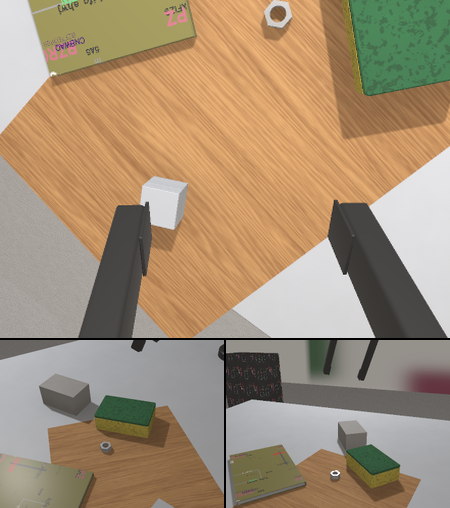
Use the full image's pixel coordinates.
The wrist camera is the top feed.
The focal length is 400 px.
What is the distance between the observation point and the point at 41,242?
4.429 feet

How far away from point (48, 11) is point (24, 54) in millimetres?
50

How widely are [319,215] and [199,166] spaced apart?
0.111 m

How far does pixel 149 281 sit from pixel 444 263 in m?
0.258

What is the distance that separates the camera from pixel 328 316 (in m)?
0.376

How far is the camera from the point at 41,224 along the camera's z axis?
1.334m

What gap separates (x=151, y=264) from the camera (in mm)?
391

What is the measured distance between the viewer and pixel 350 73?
0.322 meters

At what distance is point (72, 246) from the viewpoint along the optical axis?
1335 millimetres

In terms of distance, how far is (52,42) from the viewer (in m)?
0.341

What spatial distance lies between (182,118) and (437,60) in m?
0.196

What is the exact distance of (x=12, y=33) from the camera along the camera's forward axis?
0.354 meters

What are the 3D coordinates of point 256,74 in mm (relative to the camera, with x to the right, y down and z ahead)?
(26, -78, 333)

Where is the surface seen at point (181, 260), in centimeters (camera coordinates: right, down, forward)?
(-4.2, 8.5, 38.5)
